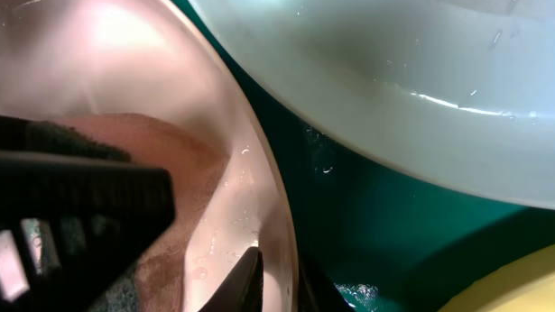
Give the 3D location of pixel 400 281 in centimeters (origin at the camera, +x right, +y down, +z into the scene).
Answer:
(3.9, 4.0, 9.3)

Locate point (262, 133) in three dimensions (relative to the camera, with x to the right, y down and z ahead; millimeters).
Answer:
(-5, -7, 89)

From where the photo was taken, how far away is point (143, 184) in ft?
0.22

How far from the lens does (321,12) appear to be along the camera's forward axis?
0.07 metres

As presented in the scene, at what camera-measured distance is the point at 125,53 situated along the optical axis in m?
0.10

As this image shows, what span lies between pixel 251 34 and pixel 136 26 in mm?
42

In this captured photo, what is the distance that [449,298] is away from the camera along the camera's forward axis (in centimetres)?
9.0

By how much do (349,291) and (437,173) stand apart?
0.162 feet

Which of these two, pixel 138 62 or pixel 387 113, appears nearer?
pixel 387 113

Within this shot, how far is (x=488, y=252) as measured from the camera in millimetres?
84

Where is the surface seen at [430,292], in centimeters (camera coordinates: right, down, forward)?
(4.8, 4.3, 9.1)

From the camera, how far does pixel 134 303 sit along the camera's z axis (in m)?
0.10

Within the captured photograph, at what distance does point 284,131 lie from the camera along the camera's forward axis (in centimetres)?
9.3

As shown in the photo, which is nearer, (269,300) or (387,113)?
(387,113)

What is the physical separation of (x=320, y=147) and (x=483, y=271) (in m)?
0.06

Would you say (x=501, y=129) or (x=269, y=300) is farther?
(x=269, y=300)

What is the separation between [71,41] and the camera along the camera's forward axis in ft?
0.33

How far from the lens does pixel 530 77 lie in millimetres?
67

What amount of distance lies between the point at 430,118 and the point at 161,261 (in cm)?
9.7

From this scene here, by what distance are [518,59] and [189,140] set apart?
0.09 m

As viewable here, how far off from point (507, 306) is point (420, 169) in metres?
0.04
